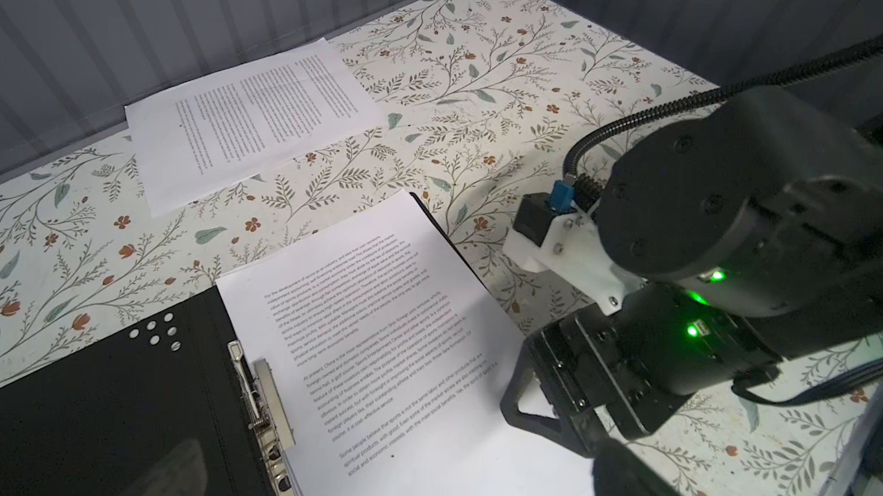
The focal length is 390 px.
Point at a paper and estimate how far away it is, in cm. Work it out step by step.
Location: (246, 116)
Endpoints: (138, 162), (351, 74)
Apparent size = sqrt((351 - 138)^2 + (162 - 74)^2) = 230 px
True size ≈ 29.5 cm
Depth = focal length * true size / apparent size = 390 * 29.5 / 230 = 50.0 cm
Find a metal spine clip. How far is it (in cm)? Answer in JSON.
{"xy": [270, 425], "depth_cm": 30.7}
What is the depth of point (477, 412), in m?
0.313
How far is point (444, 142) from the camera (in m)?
0.486
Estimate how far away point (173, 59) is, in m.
0.538
